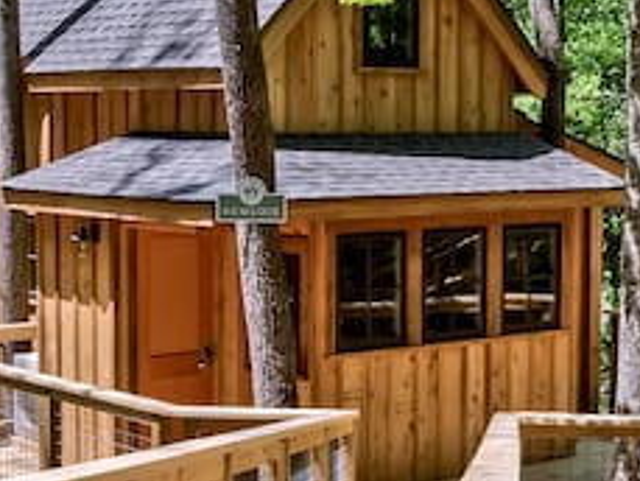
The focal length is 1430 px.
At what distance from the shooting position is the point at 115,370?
1176 cm

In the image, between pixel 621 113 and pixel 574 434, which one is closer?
pixel 574 434

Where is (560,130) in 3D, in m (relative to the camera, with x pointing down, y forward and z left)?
(-1.06, 13.73, -2.31)

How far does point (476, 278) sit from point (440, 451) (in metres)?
1.42

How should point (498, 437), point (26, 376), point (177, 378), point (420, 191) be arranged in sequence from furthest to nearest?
point (177, 378)
point (420, 191)
point (26, 376)
point (498, 437)

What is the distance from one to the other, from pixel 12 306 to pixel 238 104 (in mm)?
5306

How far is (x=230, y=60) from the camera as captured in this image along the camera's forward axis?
9.41 m

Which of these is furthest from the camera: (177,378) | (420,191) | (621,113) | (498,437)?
(621,113)

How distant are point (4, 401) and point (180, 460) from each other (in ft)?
27.6

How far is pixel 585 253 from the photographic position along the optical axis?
40.4ft

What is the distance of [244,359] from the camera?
11.2 metres

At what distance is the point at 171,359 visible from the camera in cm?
1281

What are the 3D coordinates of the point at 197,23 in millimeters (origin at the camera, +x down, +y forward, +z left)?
(-1939, 12709, 1101)

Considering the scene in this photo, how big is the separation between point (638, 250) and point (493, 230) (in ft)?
11.2

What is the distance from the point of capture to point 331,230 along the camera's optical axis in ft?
35.0

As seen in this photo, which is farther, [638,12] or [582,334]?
[582,334]

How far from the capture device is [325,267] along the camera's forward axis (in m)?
10.7

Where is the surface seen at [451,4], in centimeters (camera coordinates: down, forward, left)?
(-215, 1299, -120)

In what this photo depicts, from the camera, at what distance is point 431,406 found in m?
11.2

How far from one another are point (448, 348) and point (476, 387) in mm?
458

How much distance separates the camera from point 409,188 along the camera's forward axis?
1080cm

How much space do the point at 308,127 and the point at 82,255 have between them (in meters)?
2.24

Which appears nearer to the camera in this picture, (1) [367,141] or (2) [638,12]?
(2) [638,12]
